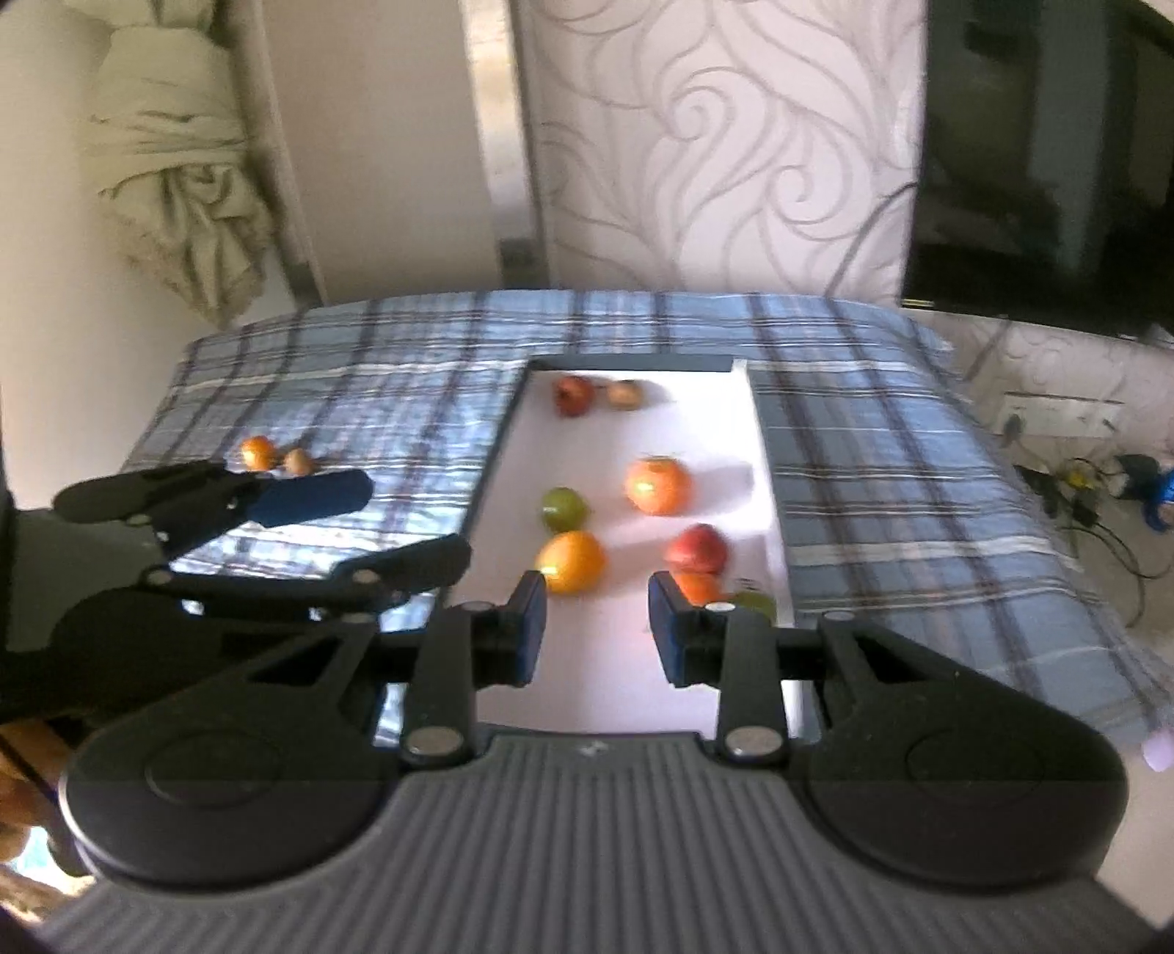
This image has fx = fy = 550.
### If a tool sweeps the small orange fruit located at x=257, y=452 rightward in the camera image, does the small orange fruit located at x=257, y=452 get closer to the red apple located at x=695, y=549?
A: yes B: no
A: yes

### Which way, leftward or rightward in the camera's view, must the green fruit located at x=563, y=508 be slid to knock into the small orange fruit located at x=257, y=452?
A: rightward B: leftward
B: leftward

